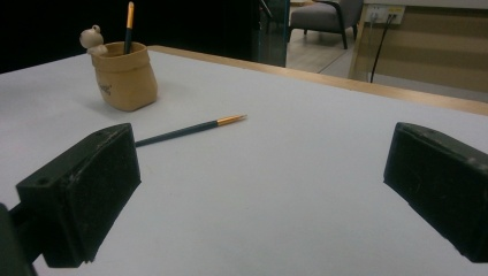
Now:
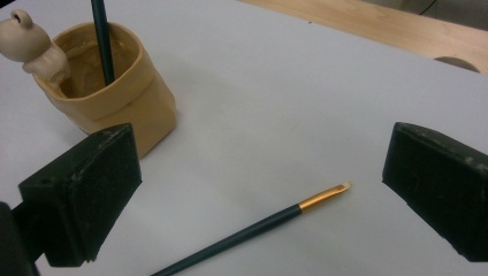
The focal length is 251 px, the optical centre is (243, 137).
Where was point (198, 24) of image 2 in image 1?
[178, 68]
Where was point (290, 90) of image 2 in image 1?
[225, 90]
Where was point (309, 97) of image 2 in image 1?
[234, 92]
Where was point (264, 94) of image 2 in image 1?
[209, 91]
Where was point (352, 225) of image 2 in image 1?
[245, 129]
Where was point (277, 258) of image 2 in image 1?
[201, 140]
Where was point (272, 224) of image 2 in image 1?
[201, 127]
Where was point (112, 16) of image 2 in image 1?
hidden
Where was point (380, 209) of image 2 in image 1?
[261, 125]
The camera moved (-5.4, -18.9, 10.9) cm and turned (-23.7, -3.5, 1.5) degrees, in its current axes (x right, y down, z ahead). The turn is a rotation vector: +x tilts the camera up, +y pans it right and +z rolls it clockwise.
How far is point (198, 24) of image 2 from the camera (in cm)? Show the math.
In image 1: (178, 68)
Lens distortion: small
With the camera's turn undone = (178, 68) rotated by (23.7, 3.5, -1.5) degrees = (177, -62)
Disparity in y = -62 - 24 = -86 px
Pixels from centre = -62 - 137 = -199 px
Depth = (focal length * move down - pixels from centre * move ahead) / disparity = (251 * (-18.9) - (-199) * 10.9) / (-86) = (-4743.9 - (-2169.1)) / (-86) = -2574.8 / (-86) = 29.9 cm
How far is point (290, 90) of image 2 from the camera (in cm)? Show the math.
In image 1: (225, 90)
Lens distortion: small
With the camera's turn undone = (225, 90) rotated by (23.7, 3.5, -1.5) degrees = (236, -33)
Disparity in y = -33 - 90 = -123 px
Pixels from centre = -33 - 137 = -170 px
Depth = (focal length * move down - pixels from centre * move ahead) / disparity = (251 * (-18.9) - (-170) * 10.9) / (-123) = (-4743.9 - (-1853)) / (-123) = -2890.9 / (-123) = 23.5 cm
